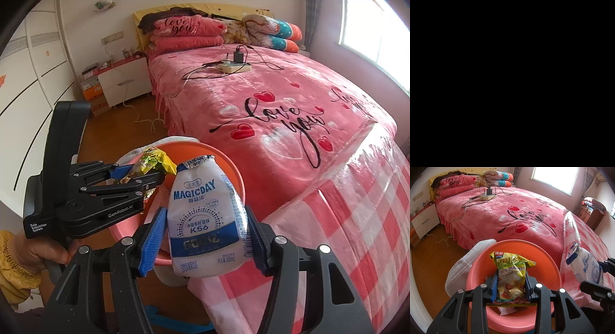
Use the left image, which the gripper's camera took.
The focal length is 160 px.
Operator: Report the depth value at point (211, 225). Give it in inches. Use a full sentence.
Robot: Point (211, 225) lies at roughly 3.8 inches from the camera.
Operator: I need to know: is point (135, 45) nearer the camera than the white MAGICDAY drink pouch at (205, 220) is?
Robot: nope
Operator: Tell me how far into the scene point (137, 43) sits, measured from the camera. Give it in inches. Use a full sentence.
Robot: In camera coordinates, point (137, 43) has a depth of 47.7 inches.
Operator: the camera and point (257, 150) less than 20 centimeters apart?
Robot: nope
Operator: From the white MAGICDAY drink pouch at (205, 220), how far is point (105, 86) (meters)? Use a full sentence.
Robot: The segment joining the white MAGICDAY drink pouch at (205, 220) and point (105, 86) has a length of 1.655 meters.
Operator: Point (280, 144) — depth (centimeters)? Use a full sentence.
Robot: Point (280, 144) appears at a camera distance of 31.0 centimeters.
